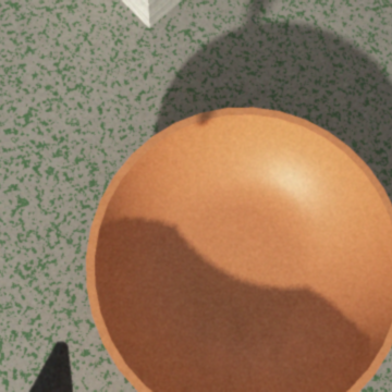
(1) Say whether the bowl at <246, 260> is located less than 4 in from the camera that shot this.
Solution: No.
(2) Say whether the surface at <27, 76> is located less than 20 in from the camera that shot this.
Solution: Yes.
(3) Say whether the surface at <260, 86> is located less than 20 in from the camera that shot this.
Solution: Yes.
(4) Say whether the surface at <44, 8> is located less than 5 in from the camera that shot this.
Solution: No.
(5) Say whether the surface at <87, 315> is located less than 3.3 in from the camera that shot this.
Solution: No.
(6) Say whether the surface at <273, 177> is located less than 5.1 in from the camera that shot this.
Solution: No.
